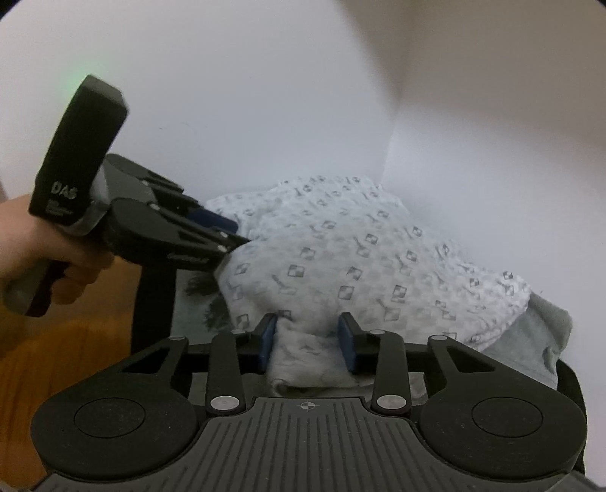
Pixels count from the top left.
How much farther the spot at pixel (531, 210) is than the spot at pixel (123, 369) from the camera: 6.0 inches.
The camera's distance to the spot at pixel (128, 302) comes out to 8.6 inches.
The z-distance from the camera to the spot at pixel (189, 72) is 9.0 inches.
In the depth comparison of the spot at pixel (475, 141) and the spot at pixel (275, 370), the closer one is the spot at pixel (275, 370).
